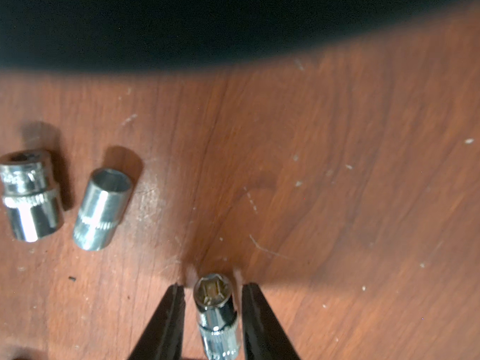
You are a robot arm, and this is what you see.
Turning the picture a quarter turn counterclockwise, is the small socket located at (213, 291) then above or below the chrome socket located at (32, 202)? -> Above
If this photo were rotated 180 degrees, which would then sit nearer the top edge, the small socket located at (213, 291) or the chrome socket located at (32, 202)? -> The small socket
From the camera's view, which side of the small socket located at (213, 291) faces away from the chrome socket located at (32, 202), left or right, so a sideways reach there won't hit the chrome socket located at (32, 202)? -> Right
